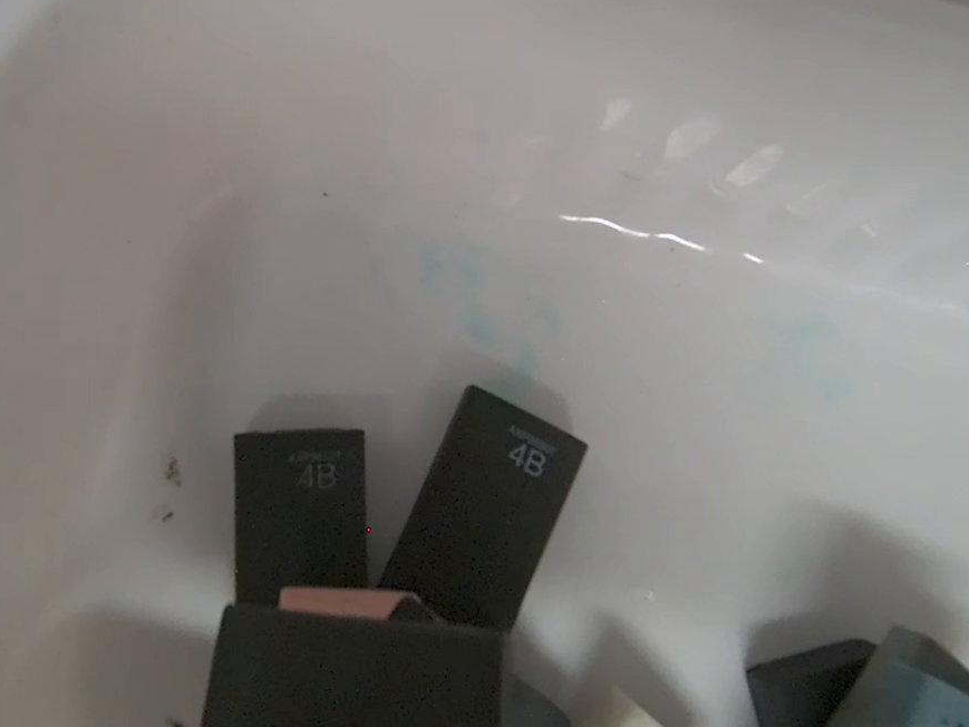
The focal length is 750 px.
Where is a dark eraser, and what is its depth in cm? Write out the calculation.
Pixel: (504, 468)
Opposite edges: (422, 486), (547, 541)
Size in pixels = √((547 - 422)² + (541 - 486)²) = 137 px
Physical size ≈ 2.5 cm
Depth = focal length · physical size / size in pixels = 750 · 2.5 / 137 = 13.7 cm
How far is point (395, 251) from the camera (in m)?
0.15
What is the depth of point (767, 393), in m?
0.15
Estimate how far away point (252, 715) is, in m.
0.11
